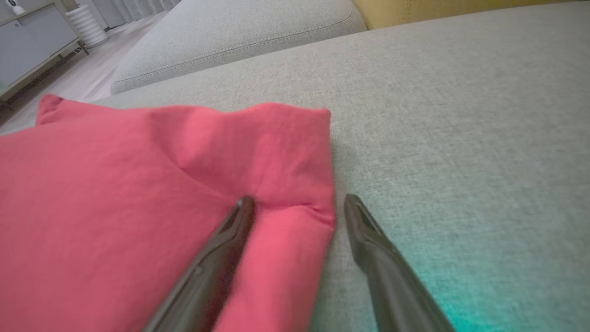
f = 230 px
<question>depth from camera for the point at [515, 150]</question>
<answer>Estimated at 0.101 m.</answer>
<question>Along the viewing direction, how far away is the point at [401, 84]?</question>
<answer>About 0.147 m from the camera.</answer>
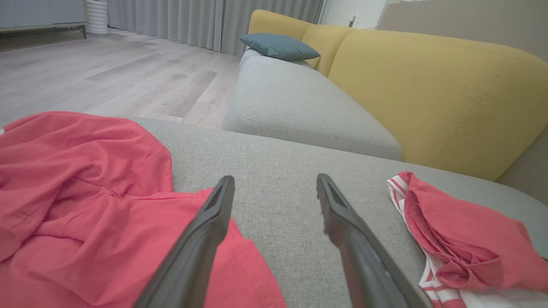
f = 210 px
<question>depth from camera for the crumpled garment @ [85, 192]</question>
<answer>Estimated at 0.172 m.</answer>
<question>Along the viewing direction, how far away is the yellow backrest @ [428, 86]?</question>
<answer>About 0.646 m from the camera.</answer>
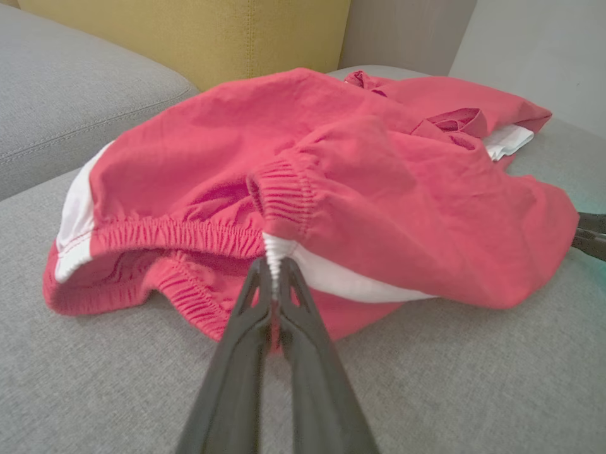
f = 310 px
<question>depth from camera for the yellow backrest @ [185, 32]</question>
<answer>Estimated at 0.531 m.</answer>
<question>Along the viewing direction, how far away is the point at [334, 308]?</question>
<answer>About 0.127 m from the camera.</answer>
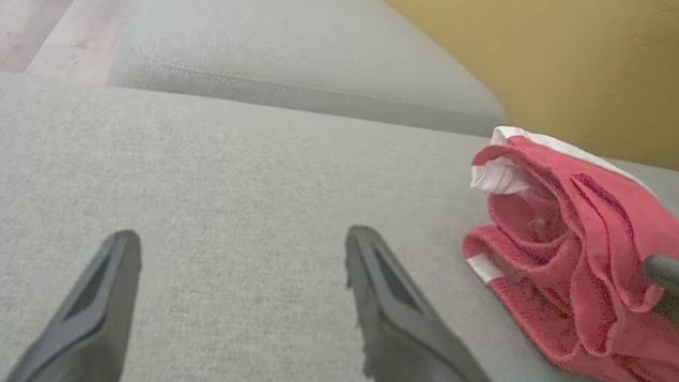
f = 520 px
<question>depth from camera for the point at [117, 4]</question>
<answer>Estimated at 1.874 m.</answer>
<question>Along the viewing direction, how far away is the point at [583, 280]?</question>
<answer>About 0.264 m from the camera.</answer>
